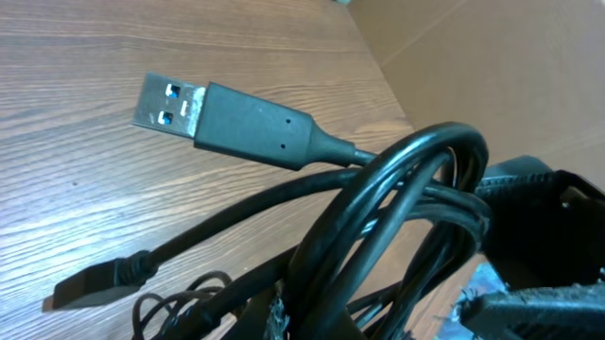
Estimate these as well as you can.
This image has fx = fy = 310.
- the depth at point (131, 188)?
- Estimated at 35.8 cm.
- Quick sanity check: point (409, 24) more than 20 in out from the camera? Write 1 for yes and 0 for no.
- 1
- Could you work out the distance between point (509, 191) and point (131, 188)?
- Estimated: 36.7 cm.
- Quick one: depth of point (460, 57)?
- 71.7 cm.
